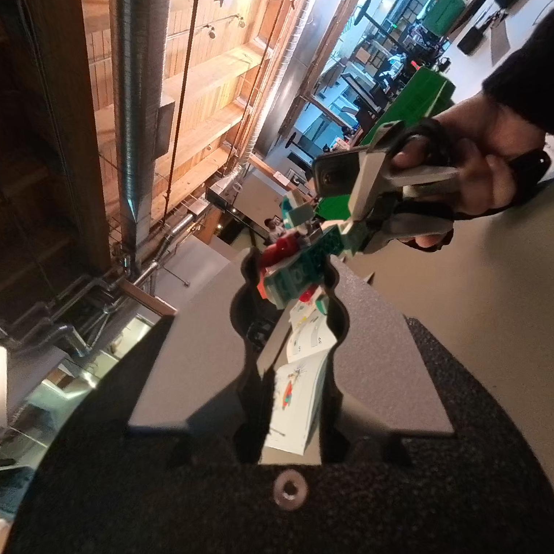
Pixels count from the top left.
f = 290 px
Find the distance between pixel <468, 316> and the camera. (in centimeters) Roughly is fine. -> About 20 centimeters.
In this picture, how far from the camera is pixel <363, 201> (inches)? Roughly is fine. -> About 7 inches.
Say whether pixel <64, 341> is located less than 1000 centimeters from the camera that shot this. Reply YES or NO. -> YES.
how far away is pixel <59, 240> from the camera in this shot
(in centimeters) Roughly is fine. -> About 400 centimeters.
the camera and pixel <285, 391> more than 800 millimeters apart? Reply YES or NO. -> NO.
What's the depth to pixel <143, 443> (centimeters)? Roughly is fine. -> About 6 centimeters.
